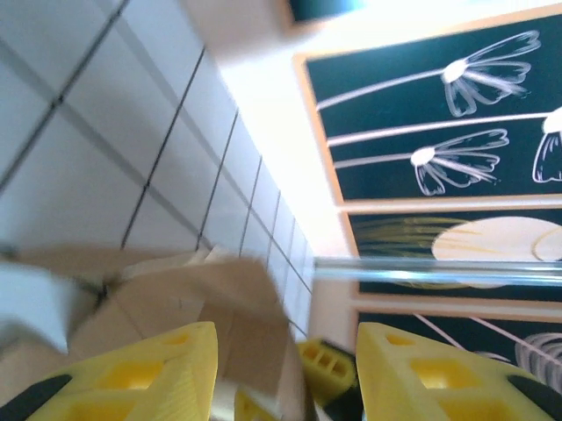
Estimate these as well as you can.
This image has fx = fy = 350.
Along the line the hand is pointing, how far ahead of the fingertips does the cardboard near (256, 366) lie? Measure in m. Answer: 0.066 metres ahead.
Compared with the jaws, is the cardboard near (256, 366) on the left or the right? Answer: For the cardboard near (256, 366), it's left.
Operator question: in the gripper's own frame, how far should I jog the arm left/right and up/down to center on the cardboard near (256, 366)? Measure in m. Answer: The gripper should go 0.014 metres left and 0.090 metres down.
